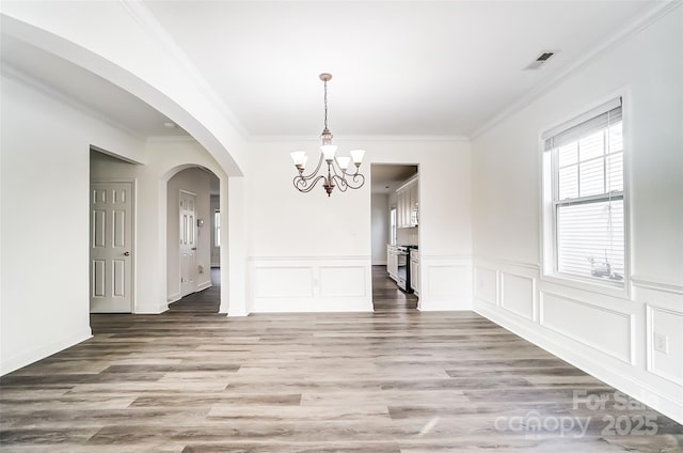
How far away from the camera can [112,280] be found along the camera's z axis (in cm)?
508

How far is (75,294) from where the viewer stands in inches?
145

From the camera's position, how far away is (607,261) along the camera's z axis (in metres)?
2.72

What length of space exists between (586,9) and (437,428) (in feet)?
9.94

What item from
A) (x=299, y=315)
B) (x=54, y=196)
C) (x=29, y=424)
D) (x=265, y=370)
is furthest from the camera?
(x=299, y=315)

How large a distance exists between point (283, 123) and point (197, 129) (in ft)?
4.33

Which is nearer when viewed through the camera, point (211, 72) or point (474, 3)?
point (474, 3)

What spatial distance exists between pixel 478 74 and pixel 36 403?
4.65m

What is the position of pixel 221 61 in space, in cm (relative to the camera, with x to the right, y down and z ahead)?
(-108, -148, 284)

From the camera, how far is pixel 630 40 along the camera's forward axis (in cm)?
241

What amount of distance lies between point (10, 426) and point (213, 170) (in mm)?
3803

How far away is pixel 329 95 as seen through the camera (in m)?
3.54

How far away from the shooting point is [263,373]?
284 centimetres

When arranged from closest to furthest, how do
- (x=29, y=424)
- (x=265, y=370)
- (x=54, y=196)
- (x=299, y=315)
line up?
(x=29, y=424), (x=265, y=370), (x=54, y=196), (x=299, y=315)

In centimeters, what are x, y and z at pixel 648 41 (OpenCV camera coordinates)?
(222, -134, 229)

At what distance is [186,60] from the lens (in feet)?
9.16

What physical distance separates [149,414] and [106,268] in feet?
12.5

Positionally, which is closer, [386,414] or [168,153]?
[386,414]

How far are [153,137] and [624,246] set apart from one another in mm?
6025

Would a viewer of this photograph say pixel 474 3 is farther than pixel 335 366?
No

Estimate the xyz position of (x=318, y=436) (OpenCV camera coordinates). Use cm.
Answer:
(-14, 130, 196)

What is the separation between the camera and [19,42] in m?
2.54

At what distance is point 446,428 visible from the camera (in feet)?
6.64
